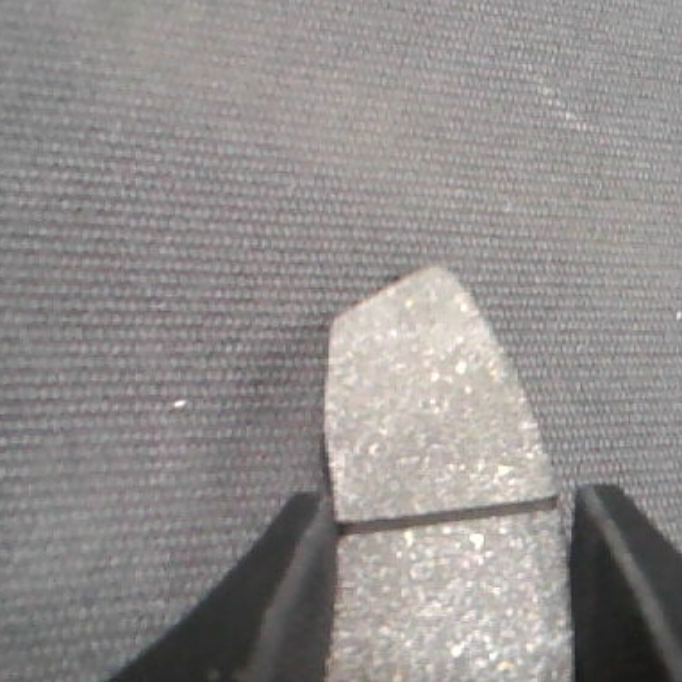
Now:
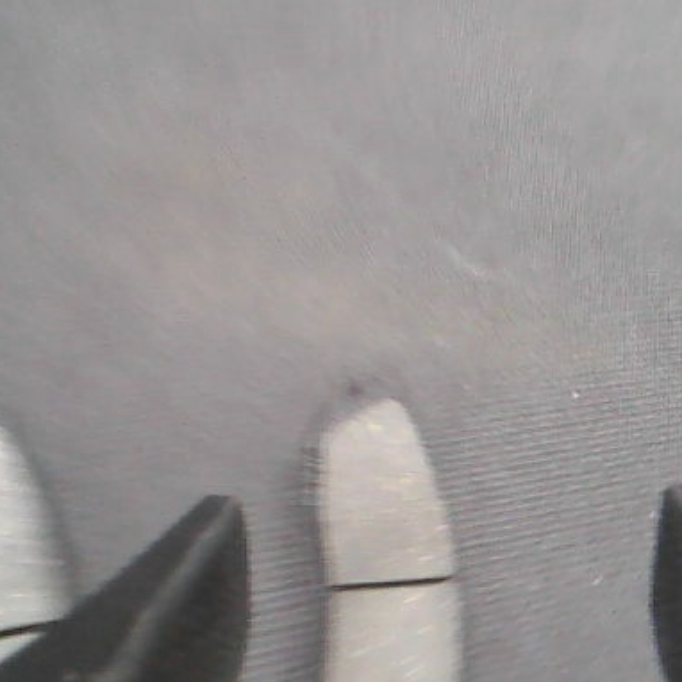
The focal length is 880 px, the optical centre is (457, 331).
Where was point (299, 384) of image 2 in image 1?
[304, 235]
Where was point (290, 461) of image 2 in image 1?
[277, 344]
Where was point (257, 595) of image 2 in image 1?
[204, 534]
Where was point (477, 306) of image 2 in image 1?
[566, 168]
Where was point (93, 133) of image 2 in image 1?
out of view
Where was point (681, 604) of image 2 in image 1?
on the gripper
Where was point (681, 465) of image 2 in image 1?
out of view
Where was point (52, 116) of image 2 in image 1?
out of view
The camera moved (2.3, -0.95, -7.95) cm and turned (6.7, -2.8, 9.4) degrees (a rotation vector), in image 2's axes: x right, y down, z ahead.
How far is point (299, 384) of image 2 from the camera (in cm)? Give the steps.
Match in image 1: (304, 235)
Lens distortion: small
Without the rotation = (304, 235) rotated by (-6.7, 2.8, -9.4) degrees = (343, 361)
Parallax in x = 343 - 299 = 44 px
Pixels from centre = 343 - 457 = -114 px
Depth = (focal length * move right - pixels from centre * move ahead) / parallax = (880 * 2.3 - (-114) * (-7.95)) / 44 = (2024 - 906.3) / 44 = 1117.7 / 44 = 25.4 cm
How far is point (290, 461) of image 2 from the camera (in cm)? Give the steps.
Match in image 1: (277, 344)
Lens distortion: small
Without the rotation = (277, 344) rotated by (-6.7, 2.8, -9.4) degrees = (333, 472)
Parallax in x = 333 - 290 = 43 px
Pixels from centre = 333 - 457 = -124 px
Depth = (focal length * move right - pixels from centre * move ahead) / parallax = (880 * 2.3 - (-124) * (-7.95)) / 43 = (2024 - 985.8) / 43 = 1038.2 / 43 = 24.1 cm
